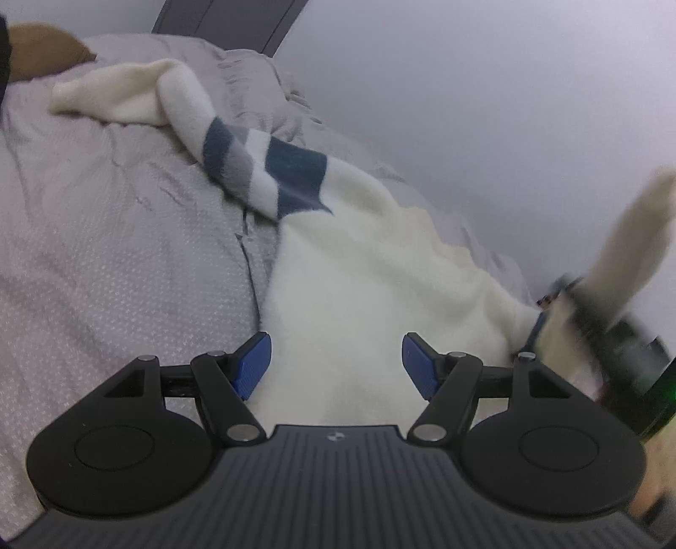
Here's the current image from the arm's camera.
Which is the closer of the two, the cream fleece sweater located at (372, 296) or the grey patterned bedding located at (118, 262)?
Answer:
The grey patterned bedding is in front.
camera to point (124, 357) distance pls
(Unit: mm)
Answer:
Its depth is about 190 millimetres.
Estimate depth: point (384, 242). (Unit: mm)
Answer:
The camera is 478 millimetres from point (384, 242).
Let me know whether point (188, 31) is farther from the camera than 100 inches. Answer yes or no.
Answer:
No.
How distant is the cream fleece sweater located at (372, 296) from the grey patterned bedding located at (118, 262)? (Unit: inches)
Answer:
roughly 10.7 inches
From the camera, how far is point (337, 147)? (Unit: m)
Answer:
Looks like 0.696 metres.
